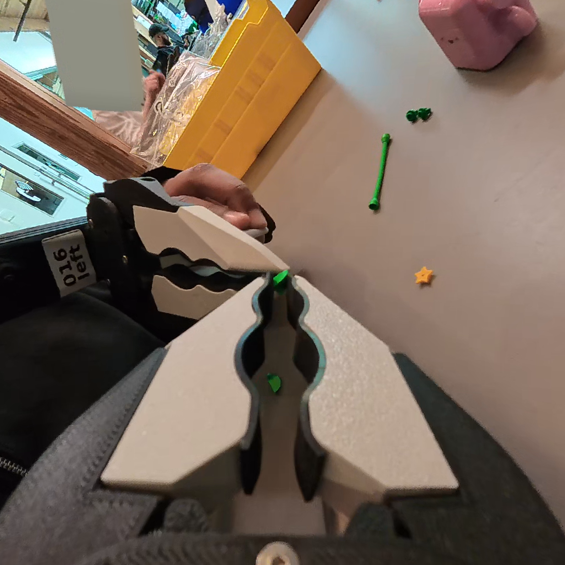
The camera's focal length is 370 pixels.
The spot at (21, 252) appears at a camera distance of 8.1 inches.
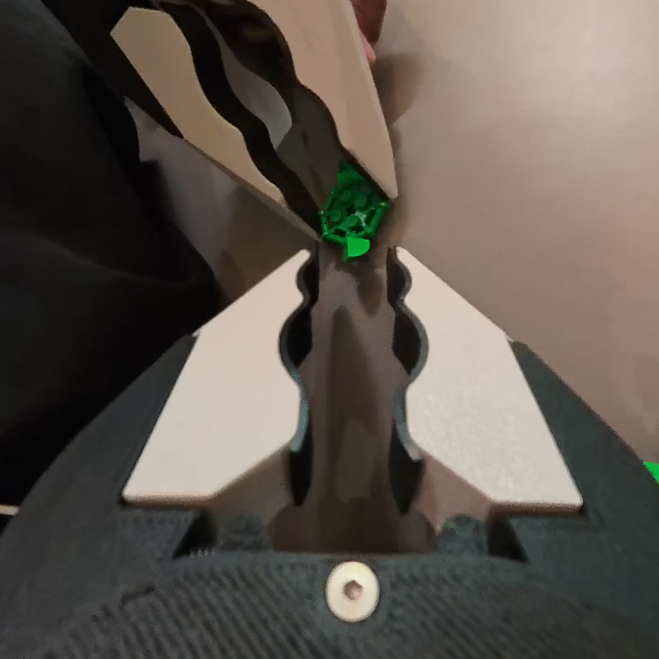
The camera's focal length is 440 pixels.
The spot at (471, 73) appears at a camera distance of 5.9 inches.
